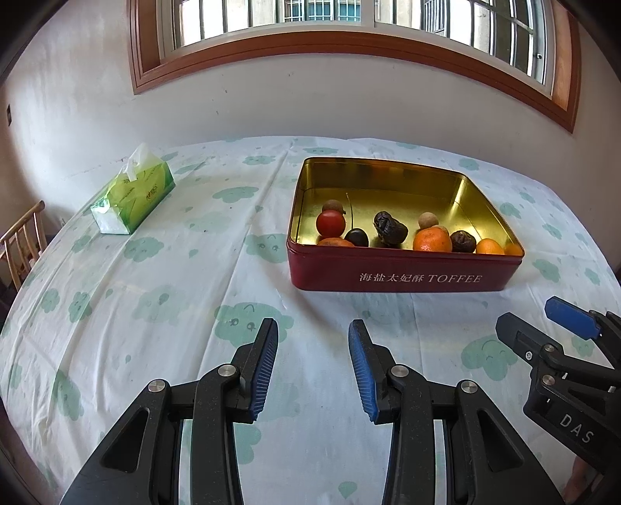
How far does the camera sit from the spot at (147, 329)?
17.6 centimetres
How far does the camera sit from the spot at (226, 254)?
24.1 centimetres
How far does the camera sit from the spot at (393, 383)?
7.2 centimetres
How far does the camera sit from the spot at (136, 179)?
27.4 centimetres
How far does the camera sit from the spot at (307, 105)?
55.1 centimetres
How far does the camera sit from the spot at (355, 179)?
31.8 centimetres
